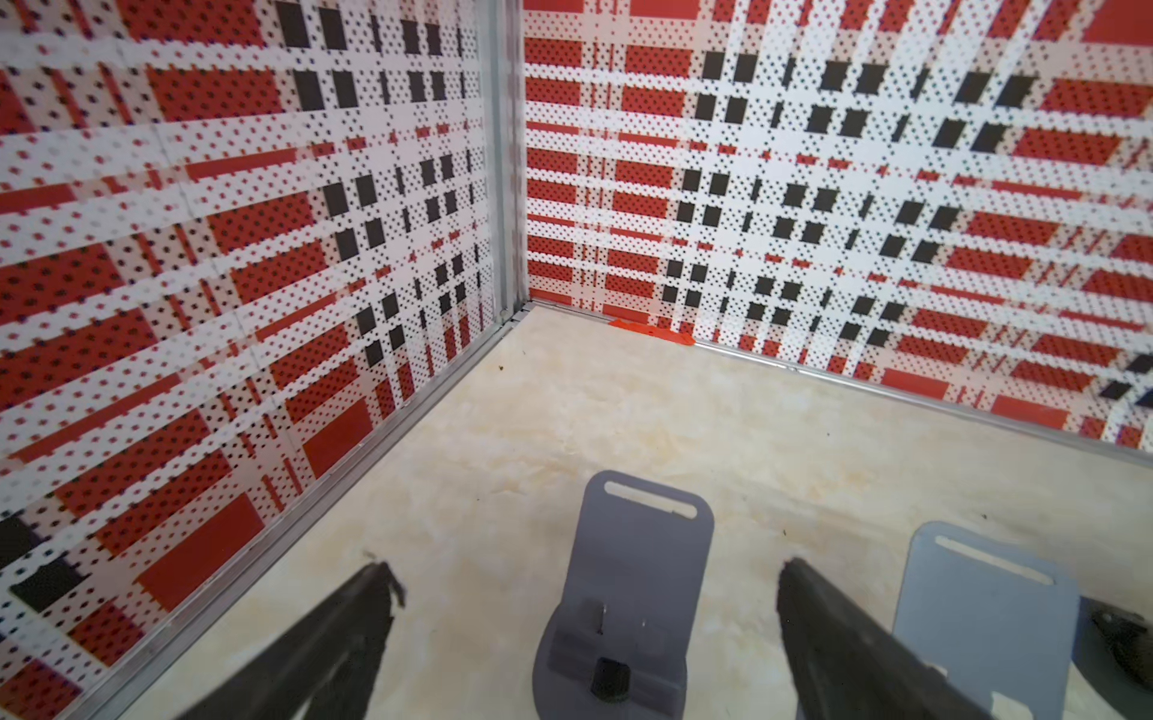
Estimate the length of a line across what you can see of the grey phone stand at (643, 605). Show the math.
Physical size ≈ 5.9 cm
Edge pixels: (563, 592), (694, 614)
Size in the image = √((694 − 563)² + (614 − 592)²) = 133 px
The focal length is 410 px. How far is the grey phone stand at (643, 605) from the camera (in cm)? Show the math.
Distance from the camera = focal length × physical size / size in the image = 410 × 5.9 / 133 = 18.2 cm
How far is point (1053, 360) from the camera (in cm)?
43.6
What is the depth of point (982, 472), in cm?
36.6
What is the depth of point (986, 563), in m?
0.170
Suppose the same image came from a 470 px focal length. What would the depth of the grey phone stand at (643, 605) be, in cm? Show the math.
Distance from the camera = focal length × physical size / size in the image = 470 × 5.9 / 133 = 20.8 cm
